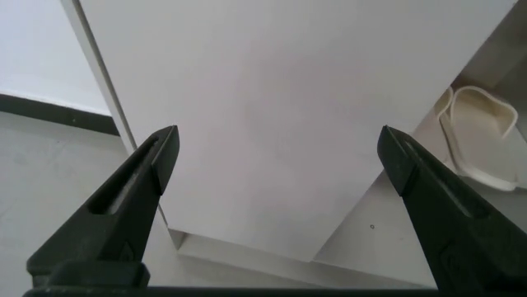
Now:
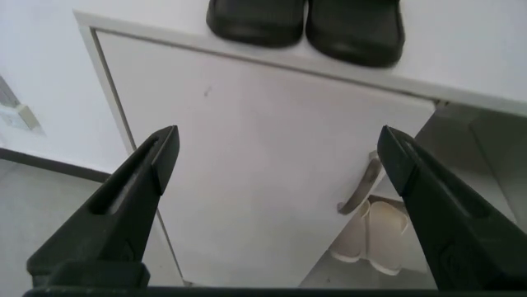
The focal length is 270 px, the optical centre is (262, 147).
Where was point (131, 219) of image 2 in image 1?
on the gripper
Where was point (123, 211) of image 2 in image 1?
on the gripper
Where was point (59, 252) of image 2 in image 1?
on the gripper
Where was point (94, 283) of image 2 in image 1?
on the gripper
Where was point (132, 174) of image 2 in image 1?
on the gripper
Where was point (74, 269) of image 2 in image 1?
on the gripper
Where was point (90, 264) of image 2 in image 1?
on the gripper
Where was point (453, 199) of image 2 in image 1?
on the gripper
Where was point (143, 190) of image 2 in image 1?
on the gripper
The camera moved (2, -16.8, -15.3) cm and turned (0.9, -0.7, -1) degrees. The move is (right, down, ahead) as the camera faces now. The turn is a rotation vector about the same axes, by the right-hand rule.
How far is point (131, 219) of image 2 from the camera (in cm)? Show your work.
Match in image 1: it moves with the camera, so can't triangulate
Depth by eye: about 8.0 cm
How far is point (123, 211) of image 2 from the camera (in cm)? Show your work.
Match in image 1: it moves with the camera, so can't triangulate
Depth by eye: about 7.5 cm
